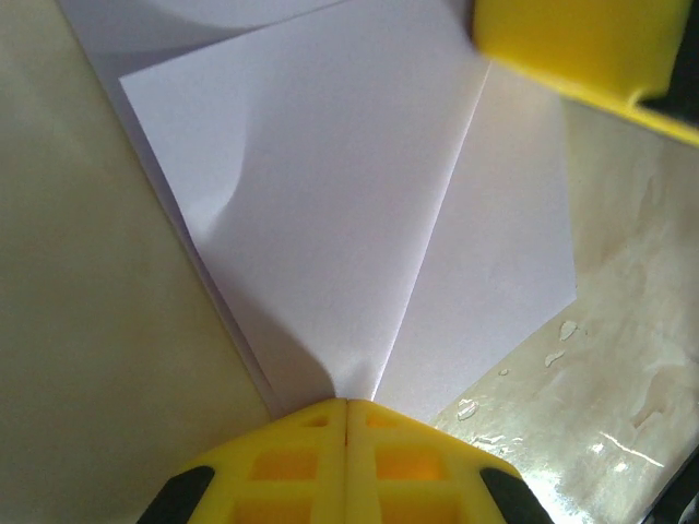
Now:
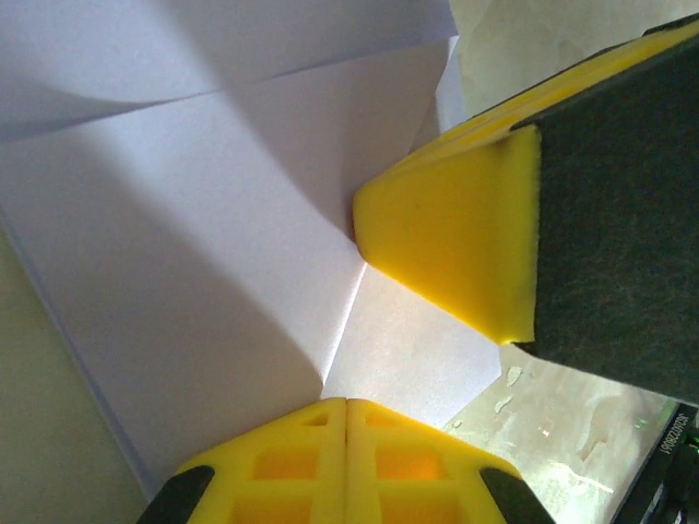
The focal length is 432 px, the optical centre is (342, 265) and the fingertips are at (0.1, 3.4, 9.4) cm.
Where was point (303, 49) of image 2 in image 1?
out of view
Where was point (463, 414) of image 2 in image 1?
[511, 363]
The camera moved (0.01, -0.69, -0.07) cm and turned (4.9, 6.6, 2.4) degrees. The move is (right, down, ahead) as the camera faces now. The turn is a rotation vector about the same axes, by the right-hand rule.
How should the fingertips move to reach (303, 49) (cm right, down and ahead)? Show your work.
In image 1: out of view, so can't triangulate
Depth ≈ 7.8 cm
Right of the camera = (x - centre x) × depth / focal length = (303 - 342) × 7.8 / 432 = -0.7 cm
Down from the camera = (y - centre y) × depth / focal length = (49 - 265) × 7.8 / 432 = -3.9 cm
Offset = (right, down, depth) - fingertips = (-0.7, -3.9, 7.8) - (0.1, 3.4, 9.4) = (-0.8, -7.3, -1.6) cm
Between the fingers? no
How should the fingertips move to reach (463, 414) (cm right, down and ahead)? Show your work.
In image 1: (511, 363)
Lens distortion: small
Without the rotation = (511, 363) rotated by (-4.9, -6.6, -2.4) degrees = (463, 392)
Disparity in y = 392 - 414 = -22 px
Pixels from centre = 392 - 265 = 127 px
Depth = (focal length × move down - pixels from centre × move ahead) / disparity = (432 × (-0.69) - 127 × (-0.07)) / (-22) = (-298.08 - (-8.89)) / (-22) = -289.19 / (-22) = 13.1 cm
Right of the camera = (x - centre x) × depth / focal length = (463 - 342) × 13.1 / 432 = 3.7 cm
Down from the camera = (y - centre y) × depth / focal length = (414 - 265) × 13.1 / 432 = 4.5 cm
Offset = (right, down, depth) - fingertips = (3.7, 4.5, 13.1) - (0.1, 3.4, 9.4) = (3.6, 1.1, 3.7) cm
Between the fingers? no
